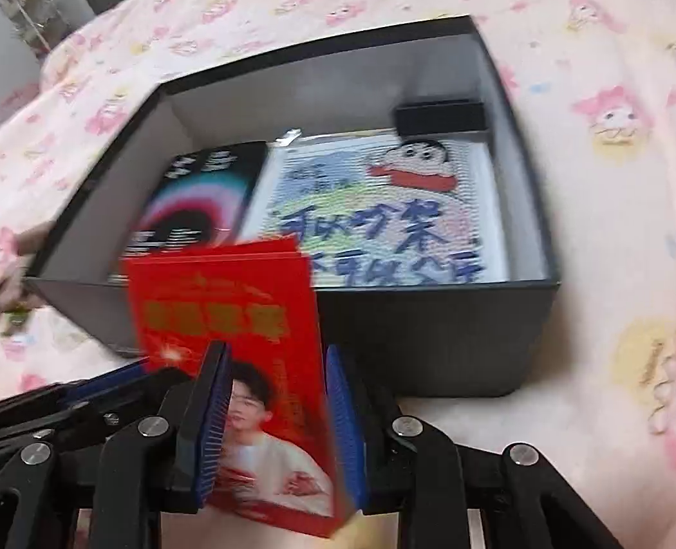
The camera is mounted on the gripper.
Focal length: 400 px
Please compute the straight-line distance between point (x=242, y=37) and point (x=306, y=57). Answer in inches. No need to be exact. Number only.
16

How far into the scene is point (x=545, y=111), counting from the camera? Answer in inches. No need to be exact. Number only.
11

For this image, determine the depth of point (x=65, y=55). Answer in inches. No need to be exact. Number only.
34

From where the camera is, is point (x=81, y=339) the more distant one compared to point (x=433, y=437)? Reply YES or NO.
YES

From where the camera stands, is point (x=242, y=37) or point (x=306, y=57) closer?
point (x=306, y=57)

